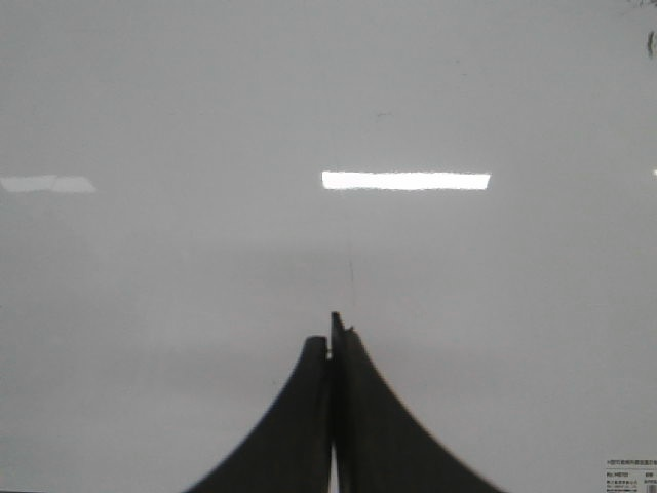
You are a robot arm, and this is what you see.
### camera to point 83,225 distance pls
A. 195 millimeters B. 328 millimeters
B.

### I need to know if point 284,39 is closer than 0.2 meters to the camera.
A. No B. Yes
A.

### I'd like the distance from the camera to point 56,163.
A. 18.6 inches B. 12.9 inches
B.

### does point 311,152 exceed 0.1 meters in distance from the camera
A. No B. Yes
B.

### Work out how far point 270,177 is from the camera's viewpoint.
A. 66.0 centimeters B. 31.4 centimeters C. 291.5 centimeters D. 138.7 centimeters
B.

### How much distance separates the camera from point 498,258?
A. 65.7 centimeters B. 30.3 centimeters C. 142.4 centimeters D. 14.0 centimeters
B.

